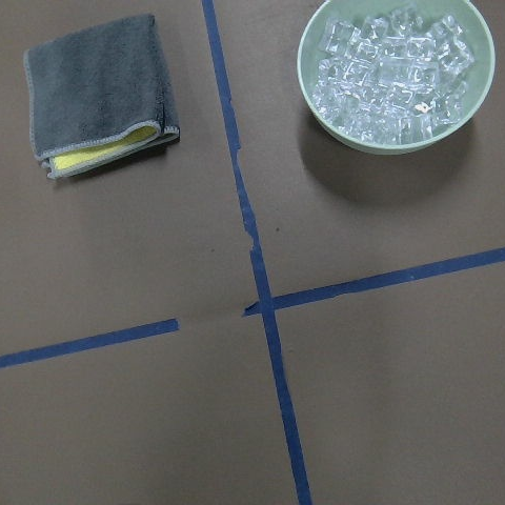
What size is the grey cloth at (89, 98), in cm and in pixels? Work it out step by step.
Actual size ~ 12.5 cm
Endpoints: (30, 113), (169, 78)
Size in pixels = sqrt((169 - 30)**2 + (113 - 78)**2) = 143 px
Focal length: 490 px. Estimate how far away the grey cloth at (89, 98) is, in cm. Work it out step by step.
Distance = focal length * actual size / size in pixels = 490 * 12.5 / 143 = 42.8 cm
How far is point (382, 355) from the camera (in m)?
0.361
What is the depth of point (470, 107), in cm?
33.2
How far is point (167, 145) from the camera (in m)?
0.414
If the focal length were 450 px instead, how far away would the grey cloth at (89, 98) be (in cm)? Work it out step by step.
Distance = focal length * actual size / size in pixels = 450 * 12.5 / 143 = 39.3 cm
